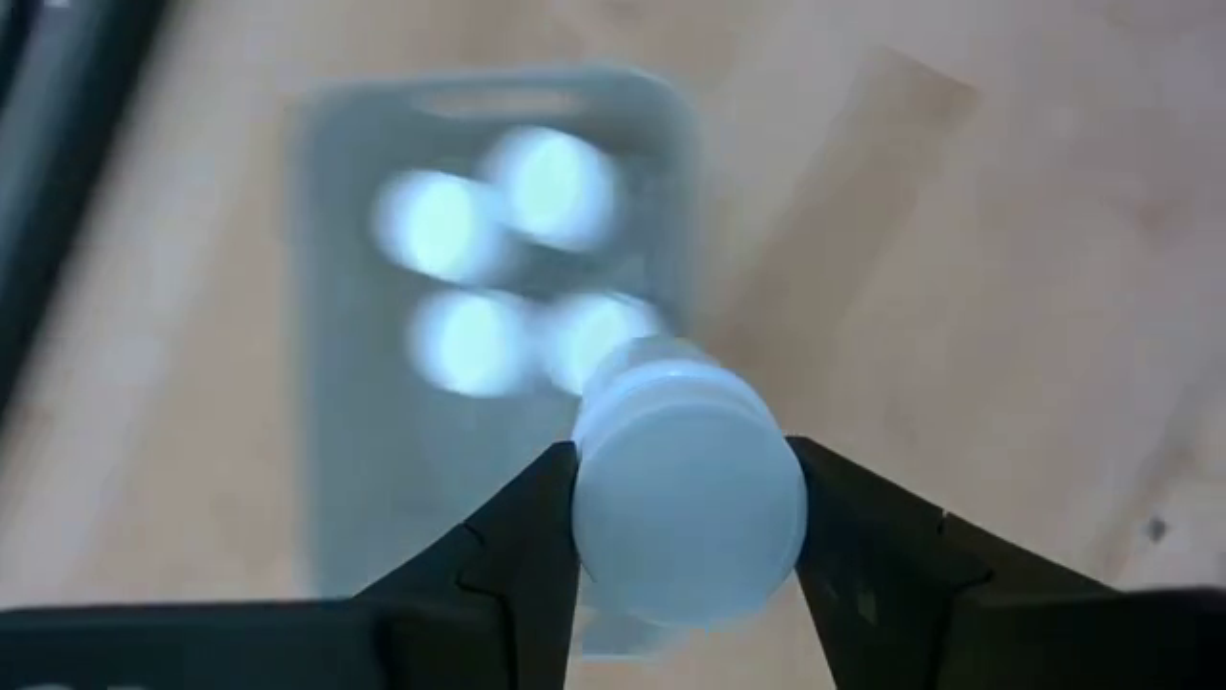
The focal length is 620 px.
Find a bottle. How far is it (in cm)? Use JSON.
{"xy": [688, 503], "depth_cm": 8.8}
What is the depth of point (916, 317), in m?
0.258
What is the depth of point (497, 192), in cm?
20.2
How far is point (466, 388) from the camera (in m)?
0.206
